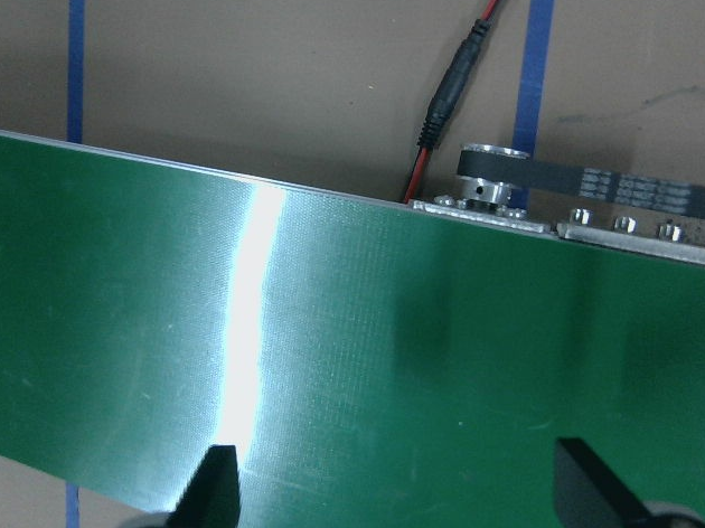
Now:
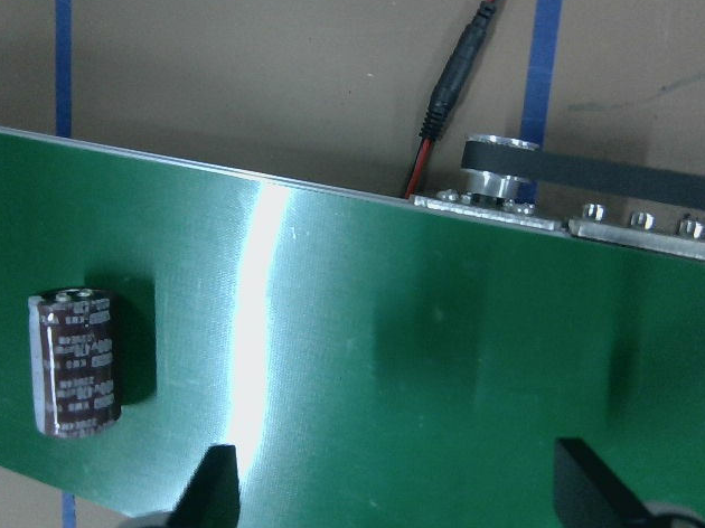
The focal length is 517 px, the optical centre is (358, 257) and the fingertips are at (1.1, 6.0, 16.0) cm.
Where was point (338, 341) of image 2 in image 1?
[333, 338]
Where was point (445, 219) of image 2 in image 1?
[443, 222]
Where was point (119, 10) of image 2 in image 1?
[129, 22]
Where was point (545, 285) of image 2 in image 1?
[536, 284]
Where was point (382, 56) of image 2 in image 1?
[382, 69]
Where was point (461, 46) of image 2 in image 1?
[457, 61]
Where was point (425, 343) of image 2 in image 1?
[423, 341]
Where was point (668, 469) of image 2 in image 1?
[662, 466]
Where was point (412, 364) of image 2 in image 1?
[410, 360]
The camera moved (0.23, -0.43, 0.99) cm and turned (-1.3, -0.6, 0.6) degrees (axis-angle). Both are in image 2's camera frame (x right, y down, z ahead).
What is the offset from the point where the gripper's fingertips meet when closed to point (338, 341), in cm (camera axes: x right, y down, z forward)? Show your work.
In image 1: (333, 338)
Lens distortion: small
Corrected for the turn = (333, 338) rotated by (1.3, 0.6, -0.6) degrees = (339, 326)
Disparity in y = 326 - 341 = -15 px
Pixels from centre = 326 - 257 = 69 px
Depth = (focal length × move down - pixels from centre × move ahead) / disparity = (517 × (-0.43) - 69 × 0.99) / (-15) = (-222.31 - 68.31) / (-15) = -290.62 / (-15) = 19.4 cm
Right of the camera = (x - centre x) × depth / focal length = (338 - 358) × 19.4 / 517 = -0.8 cm
Down from the camera = (y - centre y) × depth / focal length = (341 - 257) × 19.4 / 517 = 3.2 cm
From the fingertips = (right, down, depth) - fingertips = (-0.8, 3.2, 19.4) - (1.1, 6.0, 16.0) = (-1.9, -2.8, 3.4) cm
Would the fingertips close on that exact spot? no
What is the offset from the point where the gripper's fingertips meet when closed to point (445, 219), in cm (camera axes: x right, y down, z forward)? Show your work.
In image 1: (443, 222)
Lens distortion: small
Corrected for the turn = (443, 222) rotated by (1.3, 0.6, -0.6) degrees = (448, 209)
Disparity in y = 209 - 219 = -10 px
Pixels from centre = 209 - 257 = -48 px
Depth = (focal length × move down - pixels from centre × move ahead) / disparity = (517 × (-0.43) - (-48) × 0.99) / (-10) = (-222.31 - (-47.52)) / (-10) = -174.79 / (-10) = 17.5 cm
Right of the camera = (x - centre x) × depth / focal length = (445 - 358) × 17.5 / 517 = 2.9 cm
Down from the camera = (y - centre y) × depth / focal length = (219 - 257) × 17.5 / 517 = -1.3 cm
From the fingertips = (right, down, depth) - fingertips = (2.9, -1.3, 17.5) - (1.1, 6.0, 16.0) = (1.8, -7.3, 1.5) cm
Would the fingertips close on that exact spot? no
